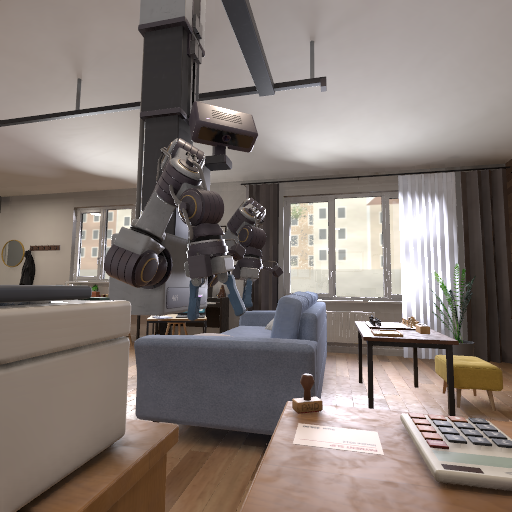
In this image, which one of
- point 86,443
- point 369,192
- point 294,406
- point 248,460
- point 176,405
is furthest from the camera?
point 369,192

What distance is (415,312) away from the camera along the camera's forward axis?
182.10 inches

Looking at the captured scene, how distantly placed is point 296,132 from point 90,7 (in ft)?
7.498

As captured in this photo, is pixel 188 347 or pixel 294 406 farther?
pixel 188 347

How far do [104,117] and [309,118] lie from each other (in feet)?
7.157

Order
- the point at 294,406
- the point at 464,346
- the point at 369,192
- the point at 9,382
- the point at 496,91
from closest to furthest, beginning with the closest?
the point at 9,382, the point at 294,406, the point at 496,91, the point at 464,346, the point at 369,192

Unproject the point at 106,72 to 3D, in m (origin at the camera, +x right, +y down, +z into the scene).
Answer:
(-1.257, -1.542, 2.778)

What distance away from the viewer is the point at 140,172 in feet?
3.333

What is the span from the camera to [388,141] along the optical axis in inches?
158.25

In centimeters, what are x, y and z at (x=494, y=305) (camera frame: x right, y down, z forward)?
(316.9, 65.8, 439.1)

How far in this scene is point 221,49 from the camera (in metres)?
2.492

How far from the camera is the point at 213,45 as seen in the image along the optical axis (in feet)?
8.044

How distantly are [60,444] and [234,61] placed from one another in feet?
9.408

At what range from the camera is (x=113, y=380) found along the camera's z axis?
1.403 ft

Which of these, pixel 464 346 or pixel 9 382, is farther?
pixel 464 346

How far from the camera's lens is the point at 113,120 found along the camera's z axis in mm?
3586

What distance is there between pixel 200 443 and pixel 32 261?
236.71 inches

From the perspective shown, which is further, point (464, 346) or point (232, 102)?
point (464, 346)

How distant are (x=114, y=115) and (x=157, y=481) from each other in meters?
3.768

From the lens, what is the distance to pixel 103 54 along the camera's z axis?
2561mm

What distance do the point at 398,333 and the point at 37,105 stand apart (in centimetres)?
395.6

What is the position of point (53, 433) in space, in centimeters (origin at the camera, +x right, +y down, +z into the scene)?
(-20.6, 18.1, 33.6)

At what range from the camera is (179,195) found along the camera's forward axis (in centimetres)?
56.0
